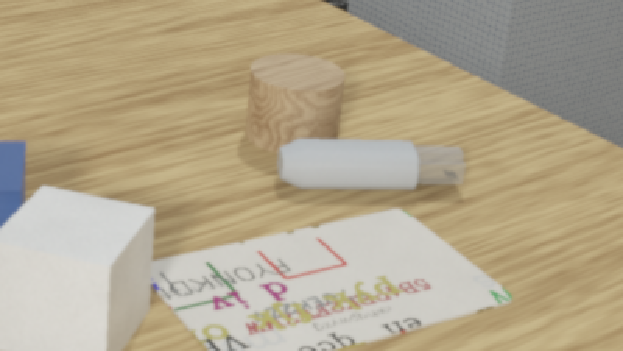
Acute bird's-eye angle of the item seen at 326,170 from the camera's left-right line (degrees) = 9
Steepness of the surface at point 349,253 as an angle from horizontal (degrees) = 0
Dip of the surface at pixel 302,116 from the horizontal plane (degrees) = 90
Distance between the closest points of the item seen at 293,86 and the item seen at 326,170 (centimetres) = 1
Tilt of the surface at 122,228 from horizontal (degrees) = 0
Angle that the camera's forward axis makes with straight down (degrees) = 63
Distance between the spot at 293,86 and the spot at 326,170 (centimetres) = 3
